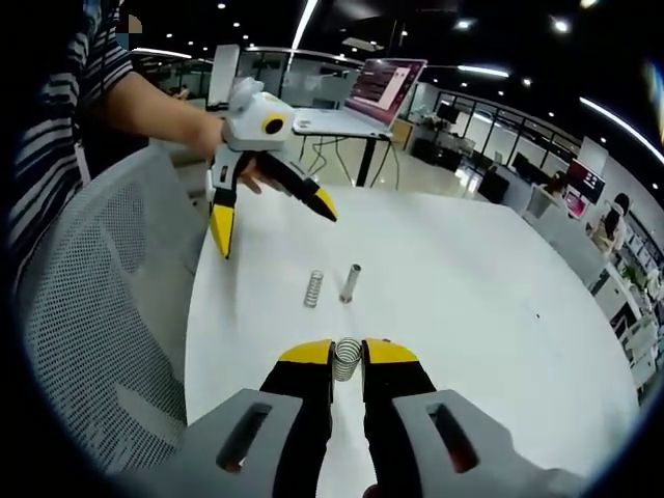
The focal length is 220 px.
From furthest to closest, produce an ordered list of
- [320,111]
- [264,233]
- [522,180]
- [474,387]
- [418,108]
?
[418,108]
[522,180]
[320,111]
[264,233]
[474,387]

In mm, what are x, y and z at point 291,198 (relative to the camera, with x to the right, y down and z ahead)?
(-108, -104, 463)

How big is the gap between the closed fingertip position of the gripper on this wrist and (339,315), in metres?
0.14

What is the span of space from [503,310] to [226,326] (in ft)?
1.45

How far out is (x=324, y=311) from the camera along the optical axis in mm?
260

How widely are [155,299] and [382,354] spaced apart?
0.27 metres

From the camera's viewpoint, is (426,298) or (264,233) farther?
(264,233)

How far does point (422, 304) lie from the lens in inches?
11.76

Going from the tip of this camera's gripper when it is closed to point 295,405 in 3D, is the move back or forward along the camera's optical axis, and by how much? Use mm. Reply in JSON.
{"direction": "back", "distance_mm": 72}

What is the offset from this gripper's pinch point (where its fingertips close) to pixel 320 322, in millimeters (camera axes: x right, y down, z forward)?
(-28, 27, 122)

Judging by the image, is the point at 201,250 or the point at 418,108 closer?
the point at 201,250

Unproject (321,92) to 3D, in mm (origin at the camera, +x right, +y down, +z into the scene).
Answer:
(-461, -3602, 4243)

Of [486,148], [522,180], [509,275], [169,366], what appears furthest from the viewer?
[486,148]

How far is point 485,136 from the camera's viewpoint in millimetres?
3944

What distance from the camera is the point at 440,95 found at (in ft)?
14.93

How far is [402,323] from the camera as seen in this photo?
266mm

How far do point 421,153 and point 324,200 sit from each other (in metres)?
4.90

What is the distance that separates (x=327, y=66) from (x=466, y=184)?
4185 mm

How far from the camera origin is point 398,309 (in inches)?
11.17

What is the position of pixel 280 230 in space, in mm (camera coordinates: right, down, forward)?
(-104, -27, 370)

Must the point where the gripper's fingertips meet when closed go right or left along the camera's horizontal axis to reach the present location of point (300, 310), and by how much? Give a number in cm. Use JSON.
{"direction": "left", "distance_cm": 5.3}

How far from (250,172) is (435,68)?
6356 mm

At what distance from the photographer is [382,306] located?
11.18 inches

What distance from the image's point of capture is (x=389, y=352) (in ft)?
0.30

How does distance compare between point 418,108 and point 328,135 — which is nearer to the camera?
point 328,135

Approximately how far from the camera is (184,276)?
258mm

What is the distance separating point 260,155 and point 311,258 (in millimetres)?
167
